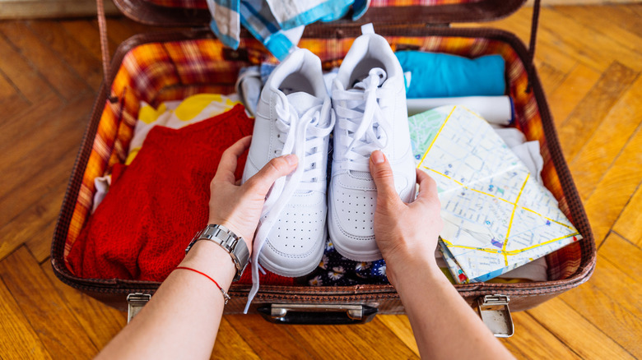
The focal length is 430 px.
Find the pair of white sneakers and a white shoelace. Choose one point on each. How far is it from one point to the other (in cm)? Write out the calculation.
Pair of white sneakers: pixel (309, 135), depth ~ 49.8 cm
White shoelace: pixel (302, 177), depth ~ 49.2 cm
Gap across the image ~ 4.9 cm
Depth gap = 49.8 - 49.2 = 0.6 cm
Straight-line distance = sqrt(gap across the image**2 + depth gap**2) = sqrt(4.9**2 + 0.6**2) = 4.9 cm
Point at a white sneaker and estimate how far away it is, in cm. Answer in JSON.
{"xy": [307, 185], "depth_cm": 49.2}
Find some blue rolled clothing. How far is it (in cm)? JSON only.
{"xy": [452, 75], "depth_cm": 67.7}
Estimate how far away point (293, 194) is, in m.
0.49
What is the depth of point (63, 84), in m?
0.77
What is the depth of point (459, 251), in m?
0.51
